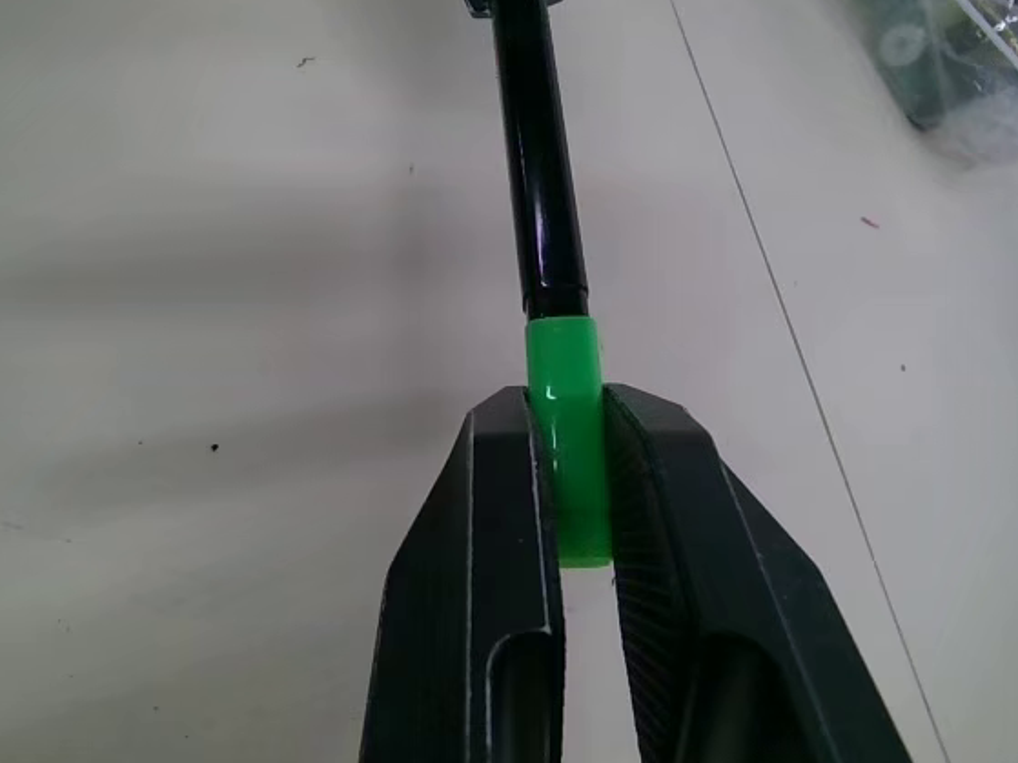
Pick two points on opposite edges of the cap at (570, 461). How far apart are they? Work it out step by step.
Physical size: about 3.3 cm
Endpoints: (560, 318), (578, 567)
Size in pixels = sqrt((578 - 560)^2 + (567 - 318)^2) = 250 px
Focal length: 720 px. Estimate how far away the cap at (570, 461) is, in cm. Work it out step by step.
Distance from the camera = focal length * physical size / size in pixels = 720 * 3.3 / 250 = 9.5 cm
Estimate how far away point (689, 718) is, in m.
0.06
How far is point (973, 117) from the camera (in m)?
0.36
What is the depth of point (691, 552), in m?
0.06
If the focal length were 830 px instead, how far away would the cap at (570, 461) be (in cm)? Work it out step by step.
Distance from the camera = focal length * physical size / size in pixels = 830 * 3.3 / 250 = 11.0 cm
